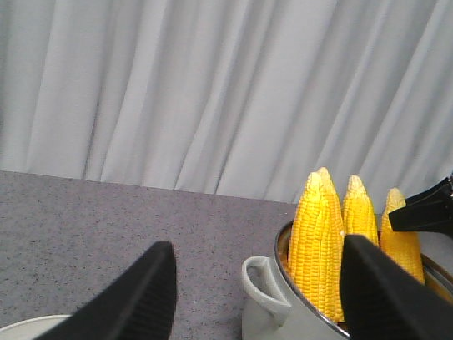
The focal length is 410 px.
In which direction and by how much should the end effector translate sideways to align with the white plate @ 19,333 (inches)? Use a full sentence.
Lining my fingers up with the white plate @ 19,333 takes a sideways move of 8.4 inches to the left.
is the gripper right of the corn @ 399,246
No
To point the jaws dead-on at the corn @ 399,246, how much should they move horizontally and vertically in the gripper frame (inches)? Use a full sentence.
To line the gripper up with the corn @ 399,246 in its own frame, it should move 7.0 inches to the right and 8.1 inches down.
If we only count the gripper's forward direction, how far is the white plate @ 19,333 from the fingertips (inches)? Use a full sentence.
To be level with the white plate @ 19,333, the gripper must still advance 7.9 inches.
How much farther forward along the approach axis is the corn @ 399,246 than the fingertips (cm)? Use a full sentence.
Depth-wise, along the approach, the corn @ 399,246 lies in front of the fingers by 32.4 centimetres.
